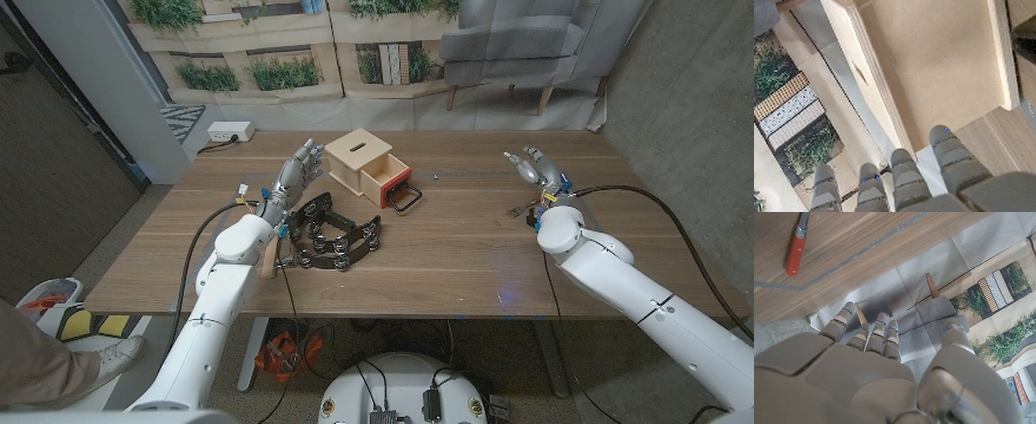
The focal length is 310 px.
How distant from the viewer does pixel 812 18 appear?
0.63 m

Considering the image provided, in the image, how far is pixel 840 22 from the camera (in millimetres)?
268

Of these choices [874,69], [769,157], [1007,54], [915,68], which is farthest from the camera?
[769,157]

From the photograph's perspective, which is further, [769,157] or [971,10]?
[769,157]

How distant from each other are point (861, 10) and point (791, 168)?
0.42 metres

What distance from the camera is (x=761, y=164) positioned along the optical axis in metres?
0.55

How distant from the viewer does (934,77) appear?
0.888 feet

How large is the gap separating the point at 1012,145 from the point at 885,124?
0.559 feet

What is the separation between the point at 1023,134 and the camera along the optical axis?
0.35 metres

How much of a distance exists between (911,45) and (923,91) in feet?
0.13

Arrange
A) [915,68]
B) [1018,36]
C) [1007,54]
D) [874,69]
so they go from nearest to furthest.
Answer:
1. [1018,36]
2. [874,69]
3. [915,68]
4. [1007,54]

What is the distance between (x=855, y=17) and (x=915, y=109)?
0.303ft

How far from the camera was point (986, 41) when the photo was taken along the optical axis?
0.28 meters

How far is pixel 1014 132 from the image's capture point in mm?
370

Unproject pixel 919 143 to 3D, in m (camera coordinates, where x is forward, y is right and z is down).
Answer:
(0.287, 0.019, 0.032)

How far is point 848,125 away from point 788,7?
0.898 ft

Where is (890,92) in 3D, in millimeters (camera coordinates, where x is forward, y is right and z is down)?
(253, -5, -9)

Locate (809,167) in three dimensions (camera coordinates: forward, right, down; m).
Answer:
(0.565, -0.164, 0.109)

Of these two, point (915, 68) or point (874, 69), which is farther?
point (915, 68)

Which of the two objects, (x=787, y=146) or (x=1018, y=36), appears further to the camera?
(x=787, y=146)

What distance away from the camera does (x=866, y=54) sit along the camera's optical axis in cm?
23.1

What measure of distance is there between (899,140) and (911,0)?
0.10 m

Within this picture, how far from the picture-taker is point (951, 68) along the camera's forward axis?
0.27 meters
